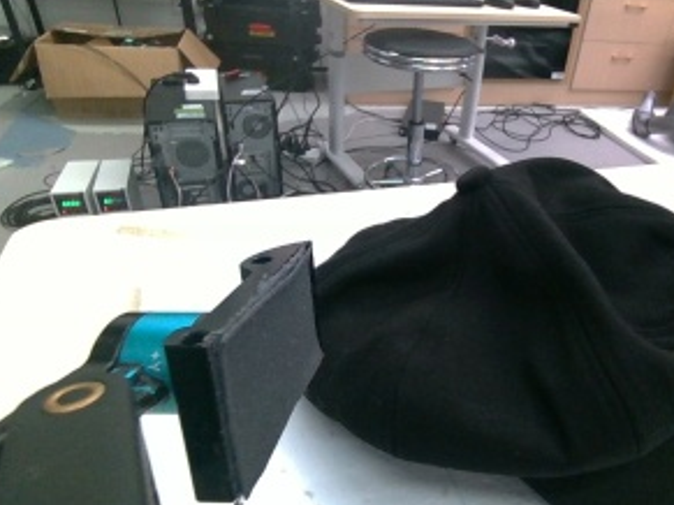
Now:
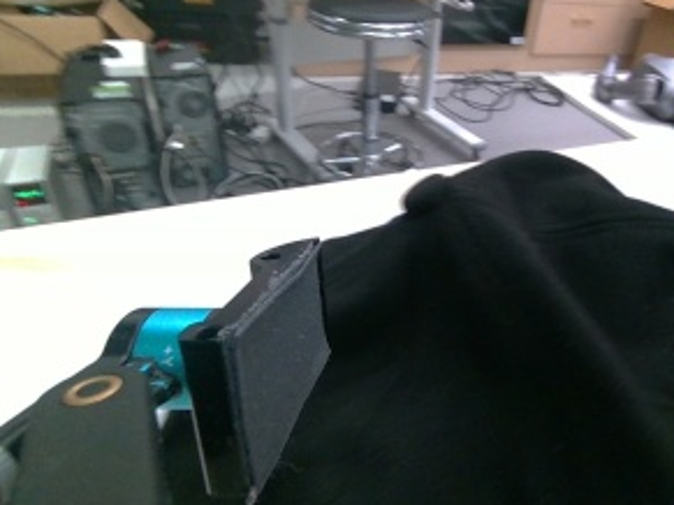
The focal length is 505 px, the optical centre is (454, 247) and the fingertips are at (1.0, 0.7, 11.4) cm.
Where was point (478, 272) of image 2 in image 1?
[502, 255]
